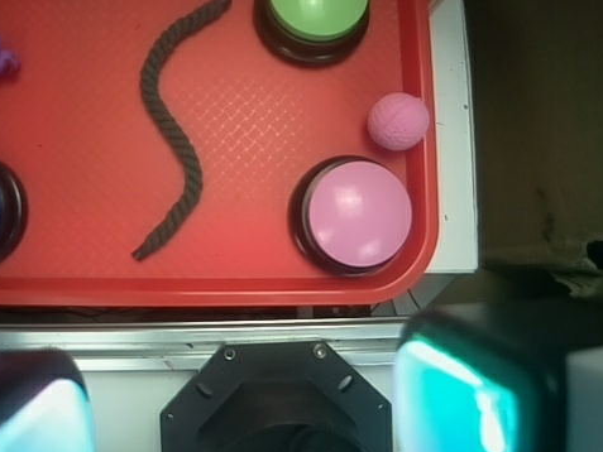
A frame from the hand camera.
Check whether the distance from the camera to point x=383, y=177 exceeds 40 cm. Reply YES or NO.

NO

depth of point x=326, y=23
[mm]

roughly 289 mm

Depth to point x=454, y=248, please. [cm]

roughly 32.9 cm

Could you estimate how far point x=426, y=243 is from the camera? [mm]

roughly 311 mm

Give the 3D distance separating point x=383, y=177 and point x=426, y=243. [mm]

roughly 61 mm

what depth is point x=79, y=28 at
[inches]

roughly 11.5 in

